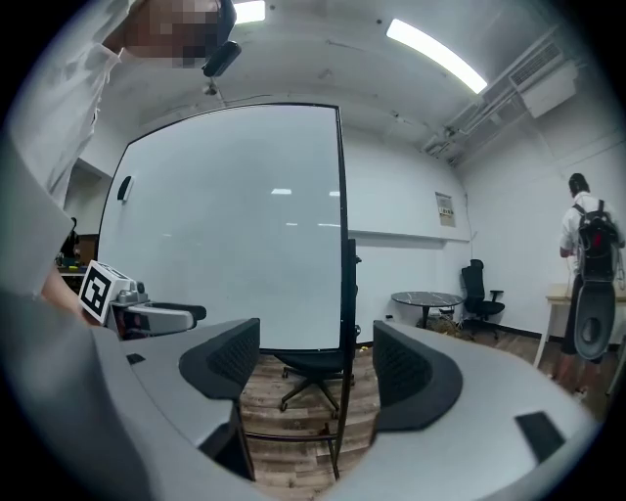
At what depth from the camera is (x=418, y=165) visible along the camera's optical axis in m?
2.026

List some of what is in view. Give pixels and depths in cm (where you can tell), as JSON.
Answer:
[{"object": "whiteboard", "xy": [234, 224], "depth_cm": 37.5}, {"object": "black office chair", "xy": [298, 391]}]

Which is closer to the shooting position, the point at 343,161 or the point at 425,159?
the point at 343,161

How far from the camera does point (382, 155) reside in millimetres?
1942

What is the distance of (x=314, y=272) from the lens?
0.389 meters

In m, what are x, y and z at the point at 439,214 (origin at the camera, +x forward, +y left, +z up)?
(1.981, -2.094, 0.572)

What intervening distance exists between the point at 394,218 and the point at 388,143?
136.5 cm

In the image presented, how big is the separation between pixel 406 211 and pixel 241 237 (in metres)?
2.208

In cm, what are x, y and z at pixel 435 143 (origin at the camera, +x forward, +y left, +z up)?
(185.5, -220.2, 191.0)

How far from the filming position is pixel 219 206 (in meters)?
0.374

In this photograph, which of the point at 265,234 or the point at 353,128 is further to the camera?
the point at 353,128

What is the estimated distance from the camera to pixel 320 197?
0.412 m

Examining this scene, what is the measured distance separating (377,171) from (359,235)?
998 mm

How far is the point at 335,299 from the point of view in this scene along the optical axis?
38.8 centimetres

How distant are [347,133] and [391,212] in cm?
140.3

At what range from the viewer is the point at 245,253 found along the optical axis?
1.217ft

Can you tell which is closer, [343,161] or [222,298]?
[222,298]

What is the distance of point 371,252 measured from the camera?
6.011ft
